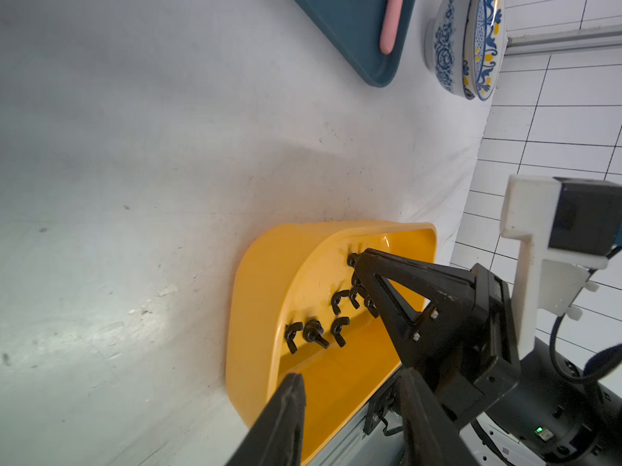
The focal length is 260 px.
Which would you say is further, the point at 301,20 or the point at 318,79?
the point at 318,79

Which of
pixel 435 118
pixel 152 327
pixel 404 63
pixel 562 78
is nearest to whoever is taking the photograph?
pixel 152 327

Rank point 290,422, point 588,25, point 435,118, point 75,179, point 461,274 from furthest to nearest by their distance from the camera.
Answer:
point 588,25 → point 435,118 → point 461,274 → point 75,179 → point 290,422

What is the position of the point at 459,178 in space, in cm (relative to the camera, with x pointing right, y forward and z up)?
(34.5, 56.9, 11.8)

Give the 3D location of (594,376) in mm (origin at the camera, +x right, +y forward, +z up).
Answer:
(167, 135, -79)

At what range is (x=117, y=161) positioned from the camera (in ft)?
0.417

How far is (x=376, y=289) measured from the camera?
209mm

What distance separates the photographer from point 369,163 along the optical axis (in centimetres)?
28.0

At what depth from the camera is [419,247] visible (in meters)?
0.306

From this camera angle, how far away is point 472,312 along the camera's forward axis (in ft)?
0.524

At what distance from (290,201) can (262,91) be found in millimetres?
74

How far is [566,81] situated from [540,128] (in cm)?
9.9

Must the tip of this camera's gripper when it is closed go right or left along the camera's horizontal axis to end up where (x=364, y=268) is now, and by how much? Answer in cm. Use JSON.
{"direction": "right", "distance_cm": 3.4}

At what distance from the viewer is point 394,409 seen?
469 millimetres

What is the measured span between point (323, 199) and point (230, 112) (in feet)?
0.349

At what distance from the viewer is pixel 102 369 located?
5.76 inches

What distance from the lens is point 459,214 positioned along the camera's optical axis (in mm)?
653

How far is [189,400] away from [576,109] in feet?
2.704

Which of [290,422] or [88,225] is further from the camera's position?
[88,225]

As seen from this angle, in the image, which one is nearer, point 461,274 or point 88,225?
point 88,225

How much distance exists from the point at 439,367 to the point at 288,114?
0.190m

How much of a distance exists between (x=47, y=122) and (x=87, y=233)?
43 mm

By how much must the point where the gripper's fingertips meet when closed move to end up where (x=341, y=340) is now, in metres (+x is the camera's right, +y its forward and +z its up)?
(0.024, 0.194, -0.062)

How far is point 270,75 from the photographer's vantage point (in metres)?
0.168

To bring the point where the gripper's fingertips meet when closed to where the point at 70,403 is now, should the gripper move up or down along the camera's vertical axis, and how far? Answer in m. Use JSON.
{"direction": "down", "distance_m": 0.027}

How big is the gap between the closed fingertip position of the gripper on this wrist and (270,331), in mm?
60

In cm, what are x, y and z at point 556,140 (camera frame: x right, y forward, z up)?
(56.4, 53.7, 19.9)
